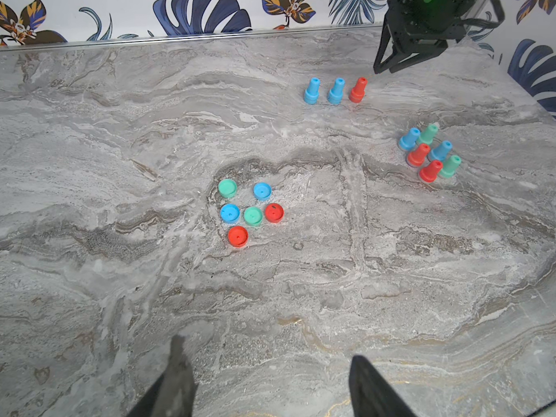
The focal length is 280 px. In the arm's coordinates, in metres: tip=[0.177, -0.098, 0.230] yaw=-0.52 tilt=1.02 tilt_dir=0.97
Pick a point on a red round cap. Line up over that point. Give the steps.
Red round cap: at (237, 233)
Spot straight below the gripper: (242, 387)
Offset right in the image ≈ -0.015 m
Offset up in the image ≈ 0.164 m
Image right, in the arm's axes = (cos(yaw), sin(yaw)) = (cos(-0.52), sin(-0.52)) = (0.868, -0.497)
Image up, in the arm's axes = (-sin(yaw), cos(yaw)) = (0.497, 0.868)
Move = offset right * image right + offset up * image up = -0.015 * (0.868, -0.497) + 0.164 * (0.497, 0.868) = (0.068, 0.150) m
New position = tip + move = (0.177, -0.098) + (0.068, 0.150) = (0.245, 0.052) m
Distance to move = sqrt(0.068^2 + 0.150^2) = 0.165 m
Already lined up (within 0.02 m)? 0.165 >= 0.02, so no
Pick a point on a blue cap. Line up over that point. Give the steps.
Blue cap: at (262, 191)
Spot straight below the gripper: (242, 387)
Offset right in the image ≈ 0.016 m
Offset up in the image ≈ 0.232 m
Image right, in the arm's axes = (cos(yaw), sin(yaw)) = (cos(-0.52), sin(-0.52)) = (0.868, -0.497)
Image up, in the arm's axes = (-sin(yaw), cos(yaw)) = (0.497, 0.868)
Move = offset right * image right + offset up * image up = 0.016 * (0.868, -0.497) + 0.232 * (0.497, 0.868) = (0.129, 0.193) m
New position = tip + move = (0.177, -0.098) + (0.129, 0.193) = (0.306, 0.095) m
Distance to move = sqrt(0.129^2 + 0.193^2) = 0.232 m
Already lined up (within 0.02 m)? 0.232 >= 0.02, so no
